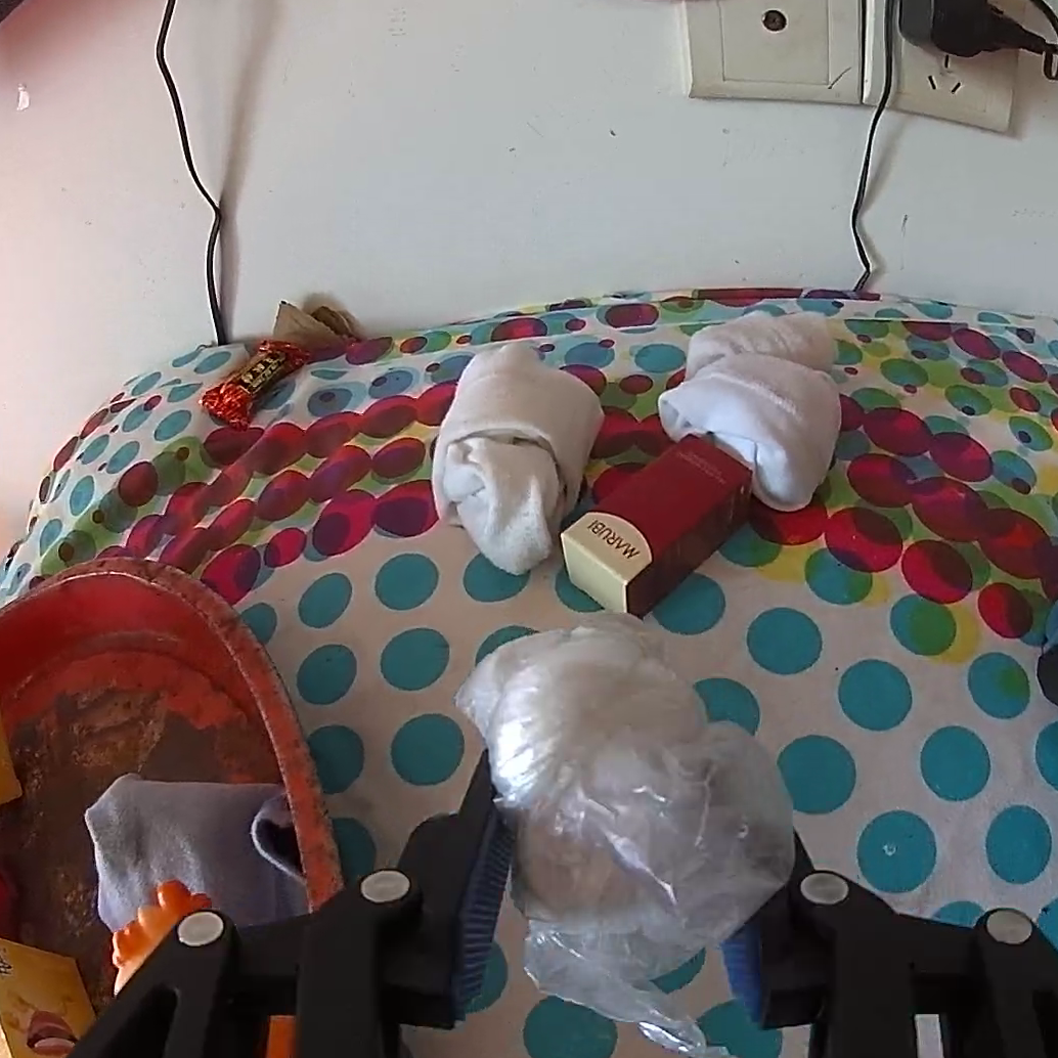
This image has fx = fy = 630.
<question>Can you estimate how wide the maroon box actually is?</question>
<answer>3.5 cm</answer>
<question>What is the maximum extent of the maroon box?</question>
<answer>6.5 cm</answer>
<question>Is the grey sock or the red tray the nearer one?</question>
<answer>the grey sock</answer>
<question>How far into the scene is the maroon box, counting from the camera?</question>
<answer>18.5 cm</answer>
